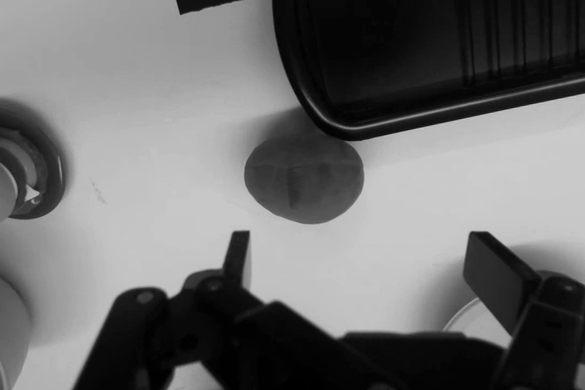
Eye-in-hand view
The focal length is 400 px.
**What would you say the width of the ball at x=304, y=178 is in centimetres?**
8.2 centimeters

